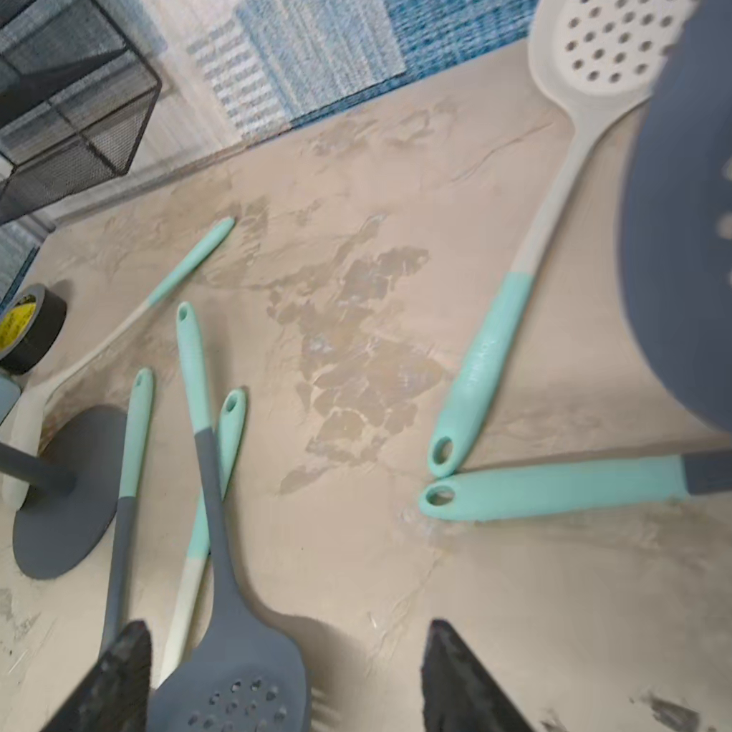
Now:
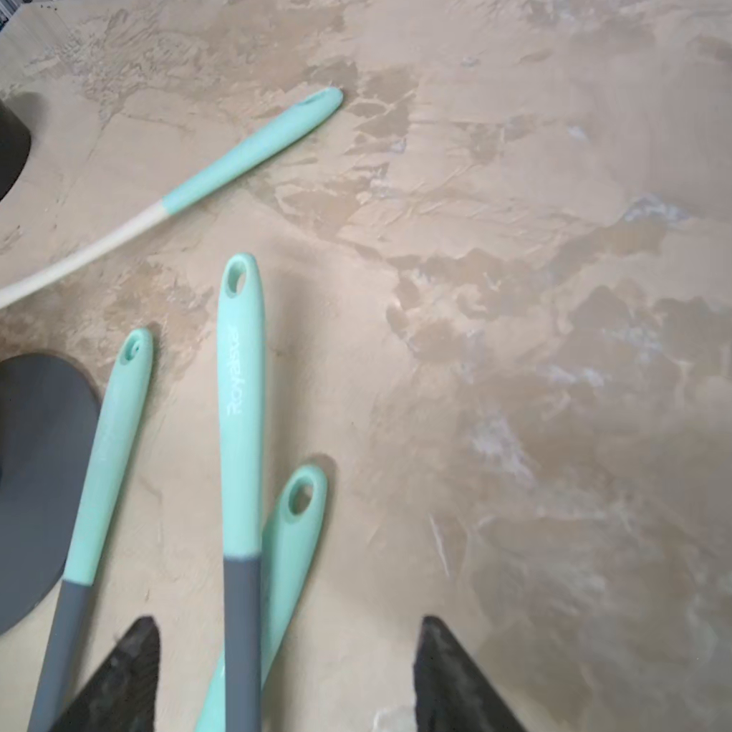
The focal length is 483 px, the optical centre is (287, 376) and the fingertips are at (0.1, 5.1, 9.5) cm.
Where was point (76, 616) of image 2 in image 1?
[129, 514]
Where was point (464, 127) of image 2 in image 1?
[293, 213]
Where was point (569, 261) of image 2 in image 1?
[342, 254]
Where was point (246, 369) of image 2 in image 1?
[193, 349]
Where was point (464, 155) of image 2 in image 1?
[294, 226]
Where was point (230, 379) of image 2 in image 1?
[186, 354]
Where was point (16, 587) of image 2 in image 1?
[92, 528]
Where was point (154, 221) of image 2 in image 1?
[141, 312]
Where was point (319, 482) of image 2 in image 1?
[238, 392]
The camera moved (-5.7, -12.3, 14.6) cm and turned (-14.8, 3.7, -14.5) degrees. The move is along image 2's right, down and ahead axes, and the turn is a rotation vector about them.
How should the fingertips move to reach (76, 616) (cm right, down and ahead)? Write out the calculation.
Match in image 1: (129, 514)
Lens distortion: small
Corrected for the turn = (129, 514) rotated by (14.8, -3.7, 14.5) degrees = (85, 342)
Parallax in y = 342 - 616 = -274 px
Pixels from centre = 342 - 376 = -34 px
Depth = (focal length · move down - pixels from centre · move ahead) / parallax = (483 · (-12.3) - (-34) · 14.6) / (-274) = (-5940.9 - (-496.4)) / (-274) = -5444.5 / (-274) = 19.9 cm
Right of the camera ≈ -8.7 cm
Down from the camera ≈ 9.2 cm
Offset = (right, down, depth) - fingertips = (-8.7, 9.2, 19.9) - (0.1, 5.1, 9.5) = (-8.8, 4.1, 10.4) cm
Between the fingers? no
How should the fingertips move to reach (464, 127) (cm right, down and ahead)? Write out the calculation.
Match in image 1: (293, 213)
Lens distortion: small
Corrected for the turn = (293, 213) rotated by (14.8, -3.7, 14.5) degrees = (324, 63)
Parallax in x = 324 - 464 = -140 px
Pixels from centre = 324 - 287 = 37 px
Depth = (focal length · move right - pixels from centre · move ahead) / parallax = (483 · (-5.7) - 37 · 14.6) / (-140) = (-2753.1 - 540.2) / (-140) = -3293.3 / (-140) = 23.5 cm
Right of the camera ≈ 8.6 cm
Down from the camera ≈ -11.3 cm
Offset = (right, down, depth) - fingertips = (8.6, -11.3, 23.5) - (0.1, 5.1, 9.5) = (8.5, -16.4, 14.0) cm
Between the fingers? no
